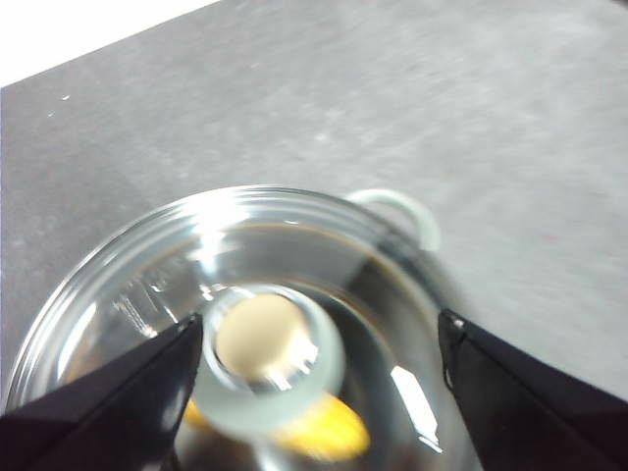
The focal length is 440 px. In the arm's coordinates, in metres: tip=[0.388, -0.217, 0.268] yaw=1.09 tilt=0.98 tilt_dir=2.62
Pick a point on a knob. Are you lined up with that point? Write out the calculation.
Knob: at (266, 358)
Going straight down, the gripper lands at: (311, 402)
Gap right in the image ≈ -0.019 m
Gap up in the image ≈ 0.011 m
Image right, in the arm's axes = (cos(yaw), sin(yaw)) = (cos(1.09), sin(1.09)) = (0.462, 0.887)
Image up, in the arm's axes = (-sin(yaw), cos(yaw)) = (-0.887, 0.462)
Move = gap right × image right + gap up × image up = -0.019 × (0.462, 0.887) + 0.011 × (-0.887, 0.462) = (-0.019, -0.012) m
New position = tip + move = (0.388, -0.217) + (-0.019, -0.012) = (0.369, -0.229) m
Distance to move = √((-0.019)² + (-0.012)²) = 0.022 m
Lined up (within 0.02 m)? 0.022 ≥ 0.02, so no
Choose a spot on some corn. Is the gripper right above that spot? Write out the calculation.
Corn: at (329, 432)
Going straight down, the gripper lands at: (311, 402)
Gap right in the image ≈ 0.014 m
Gap up in the image ≈ 0.006 m (measured in the arm's xy plane; from this camera angle, the point appears below the landing spot)
Image right, in the arm's axes = (cos(yaw), sin(yaw)) = (cos(1.09), sin(1.09)) = (0.462, 0.887)
Image up, in the arm's axes = (-sin(yaw), cos(yaw)) = (-0.887, 0.462)
Move = gap right × image right + gap up × image up = 0.014 × (0.462, 0.887) + 0.006 × (-0.887, 0.462) = (0.001, 0.015) m
New position = tip + move = (0.388, -0.217) + (0.001, 0.015) = (0.389, -0.202) m
Distance to move = √(0.001² + 0.015²) = 0.015 m
Lined up (within 0.02 m)? 0.015 < 0.02, so yes
